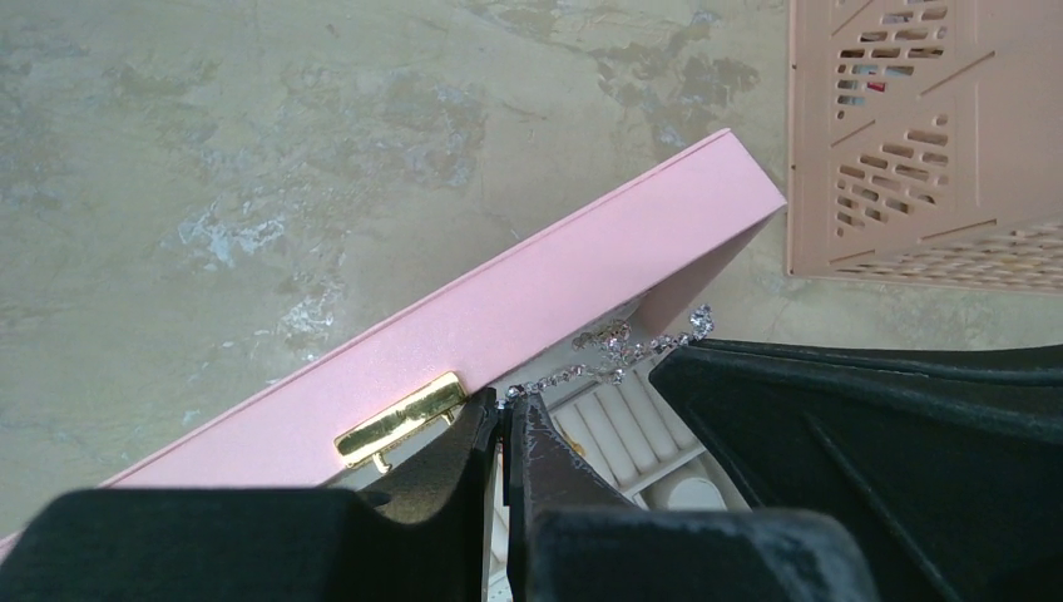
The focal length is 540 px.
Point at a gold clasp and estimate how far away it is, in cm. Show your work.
Position in the image: (430, 404)
Edge pixels: (346, 463), (464, 393)
Size in the image = sqrt((464 - 346)^2 + (463 - 393)^2) = 137 px
Actual size ≈ 3.1 cm
Depth = focal length * actual size / size in the image = 540 * 3.1 / 137 = 12.2 cm
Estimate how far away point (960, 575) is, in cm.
10.3
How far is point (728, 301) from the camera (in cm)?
39.7
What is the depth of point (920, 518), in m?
0.106
